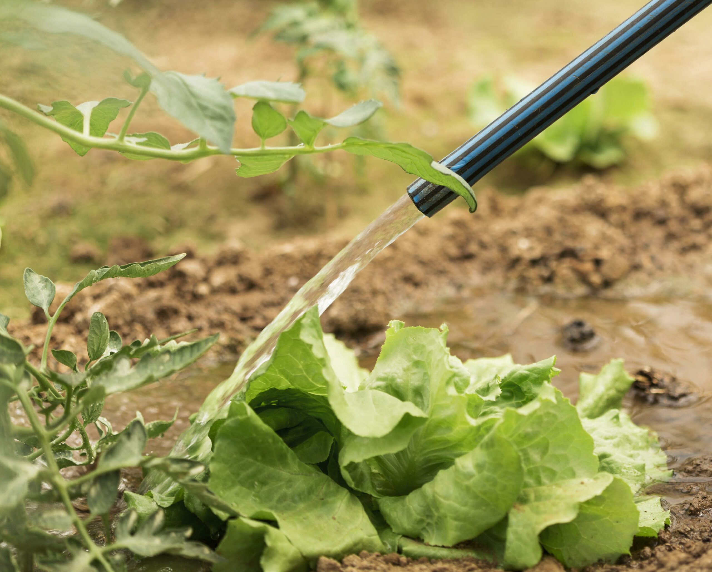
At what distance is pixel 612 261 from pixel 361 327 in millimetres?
1204

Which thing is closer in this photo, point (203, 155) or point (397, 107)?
point (203, 155)

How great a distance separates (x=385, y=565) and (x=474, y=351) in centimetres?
139

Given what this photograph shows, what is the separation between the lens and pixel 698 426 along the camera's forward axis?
215 cm

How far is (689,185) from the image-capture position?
11.5ft

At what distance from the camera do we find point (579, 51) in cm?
578

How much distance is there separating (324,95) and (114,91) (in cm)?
124

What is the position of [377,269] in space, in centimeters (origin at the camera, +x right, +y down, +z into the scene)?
(10, -8, 317)

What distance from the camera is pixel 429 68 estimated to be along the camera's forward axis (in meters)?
5.64

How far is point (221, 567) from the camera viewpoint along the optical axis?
1296 millimetres

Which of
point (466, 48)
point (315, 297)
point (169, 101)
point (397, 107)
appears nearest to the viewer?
point (169, 101)

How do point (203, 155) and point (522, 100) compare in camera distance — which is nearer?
point (203, 155)

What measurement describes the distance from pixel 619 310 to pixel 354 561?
6.58 ft

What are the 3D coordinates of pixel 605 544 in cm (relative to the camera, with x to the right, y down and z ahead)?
(52, 53, 141)

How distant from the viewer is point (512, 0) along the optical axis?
700cm

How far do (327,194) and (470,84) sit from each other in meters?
1.85

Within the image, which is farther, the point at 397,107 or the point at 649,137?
the point at 649,137

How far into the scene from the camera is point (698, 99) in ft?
16.4

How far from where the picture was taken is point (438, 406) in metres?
1.39

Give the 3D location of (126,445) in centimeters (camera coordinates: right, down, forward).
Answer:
(-38, 27, 113)

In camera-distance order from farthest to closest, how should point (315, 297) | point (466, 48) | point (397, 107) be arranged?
point (466, 48)
point (397, 107)
point (315, 297)

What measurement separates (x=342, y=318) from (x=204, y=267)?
2.29ft

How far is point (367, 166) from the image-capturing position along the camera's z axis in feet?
15.0
